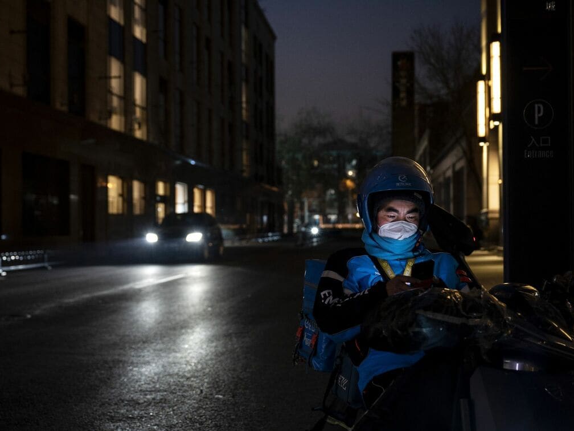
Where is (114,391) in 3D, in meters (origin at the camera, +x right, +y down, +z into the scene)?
(-1.40, 1.42, 5.60)

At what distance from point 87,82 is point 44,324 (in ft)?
81.2

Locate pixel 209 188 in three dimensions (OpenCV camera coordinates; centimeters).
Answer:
(-594, -207, 5293)

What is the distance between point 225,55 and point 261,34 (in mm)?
16945

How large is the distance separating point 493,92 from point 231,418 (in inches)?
810

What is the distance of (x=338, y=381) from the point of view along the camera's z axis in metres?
2.78

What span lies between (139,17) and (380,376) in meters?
39.2

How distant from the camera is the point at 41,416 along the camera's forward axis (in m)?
4.89

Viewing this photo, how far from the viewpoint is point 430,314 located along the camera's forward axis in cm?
184

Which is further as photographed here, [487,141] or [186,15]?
[186,15]

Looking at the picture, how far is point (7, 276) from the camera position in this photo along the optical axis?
59.6 feet

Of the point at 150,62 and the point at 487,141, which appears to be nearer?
the point at 487,141

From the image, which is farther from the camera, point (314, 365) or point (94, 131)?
point (94, 131)

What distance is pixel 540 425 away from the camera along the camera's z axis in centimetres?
168

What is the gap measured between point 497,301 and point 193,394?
4.02 metres

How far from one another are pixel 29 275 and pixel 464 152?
20.2 meters

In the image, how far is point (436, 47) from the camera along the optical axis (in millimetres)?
31220

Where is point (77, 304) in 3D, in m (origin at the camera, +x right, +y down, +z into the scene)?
(-3.44, 1.46, 11.30)

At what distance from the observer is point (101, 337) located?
8157 millimetres

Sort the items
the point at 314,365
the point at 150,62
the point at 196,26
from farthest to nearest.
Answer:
the point at 196,26
the point at 150,62
the point at 314,365

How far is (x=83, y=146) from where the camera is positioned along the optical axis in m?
31.4

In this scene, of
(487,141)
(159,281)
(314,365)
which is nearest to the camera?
(314,365)

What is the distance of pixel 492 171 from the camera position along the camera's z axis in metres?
29.6
